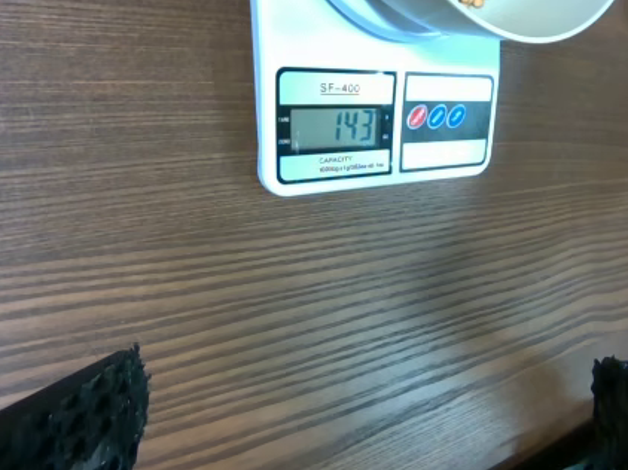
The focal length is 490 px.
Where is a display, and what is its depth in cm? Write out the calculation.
Location: (326, 127)
Edges: (334, 109), (334, 147)
Span in pixels = 147 − 109 = 38 px
Physical span ≈ 1.9 cm
Depth = focal length × physical span / span in pixels = 490 × 1.9 / 38 = 24.5 cm
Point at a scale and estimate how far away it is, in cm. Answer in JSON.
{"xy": [375, 87], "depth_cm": 25.1}
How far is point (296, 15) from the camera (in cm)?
22.0
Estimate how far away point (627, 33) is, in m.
0.402
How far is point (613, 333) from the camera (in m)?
0.453
